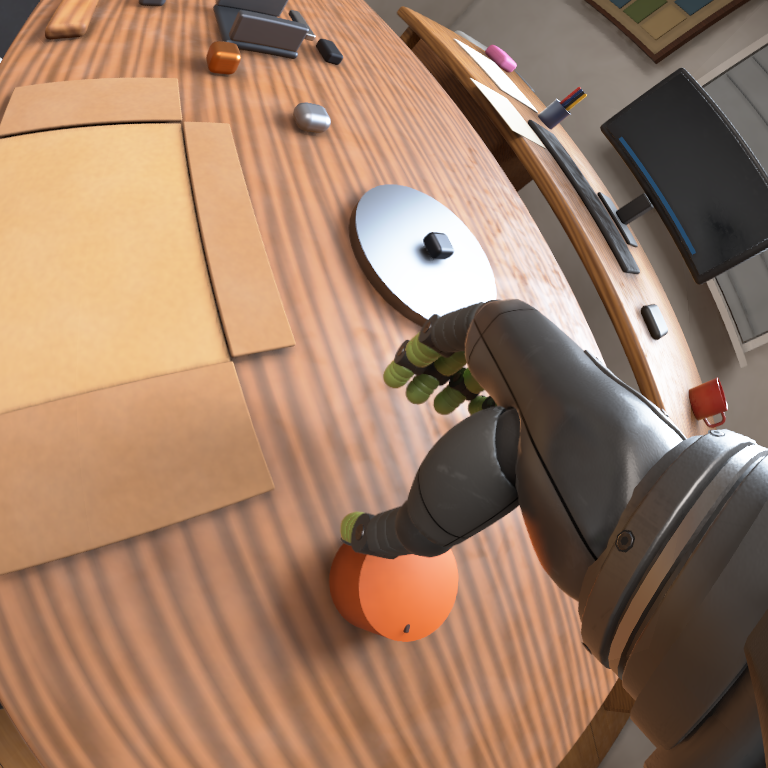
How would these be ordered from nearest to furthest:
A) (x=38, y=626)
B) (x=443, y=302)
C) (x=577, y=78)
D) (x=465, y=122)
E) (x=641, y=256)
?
(x=38, y=626), (x=443, y=302), (x=465, y=122), (x=641, y=256), (x=577, y=78)

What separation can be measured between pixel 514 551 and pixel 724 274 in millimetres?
2141

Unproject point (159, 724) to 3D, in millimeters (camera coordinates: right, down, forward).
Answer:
(-113, 171, 120)

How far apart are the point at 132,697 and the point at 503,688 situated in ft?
0.854

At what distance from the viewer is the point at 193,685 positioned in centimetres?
14.0

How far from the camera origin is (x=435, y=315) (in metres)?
0.181

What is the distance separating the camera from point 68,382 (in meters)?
0.154

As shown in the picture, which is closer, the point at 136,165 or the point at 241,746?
the point at 241,746

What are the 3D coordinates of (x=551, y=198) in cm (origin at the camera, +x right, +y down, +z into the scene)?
(38.9, -43.1, 78.3)

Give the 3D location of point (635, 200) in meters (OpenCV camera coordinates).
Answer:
(0.791, -0.577, 0.961)

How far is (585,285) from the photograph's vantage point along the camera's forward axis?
2.260 m

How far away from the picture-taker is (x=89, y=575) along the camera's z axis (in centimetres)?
13.4

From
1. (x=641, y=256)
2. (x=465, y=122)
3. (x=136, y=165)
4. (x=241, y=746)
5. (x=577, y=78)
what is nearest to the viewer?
(x=241, y=746)

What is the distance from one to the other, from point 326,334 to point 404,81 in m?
0.524

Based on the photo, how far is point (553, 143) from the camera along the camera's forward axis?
2.958 ft

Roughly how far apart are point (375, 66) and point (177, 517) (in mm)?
650

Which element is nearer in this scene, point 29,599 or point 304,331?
point 29,599

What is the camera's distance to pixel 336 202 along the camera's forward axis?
309 millimetres

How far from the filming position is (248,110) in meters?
0.293

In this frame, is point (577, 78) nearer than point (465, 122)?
No

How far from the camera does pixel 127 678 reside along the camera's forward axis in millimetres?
123

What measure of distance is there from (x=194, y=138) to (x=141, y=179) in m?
0.063

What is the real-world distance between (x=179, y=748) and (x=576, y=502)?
223mm
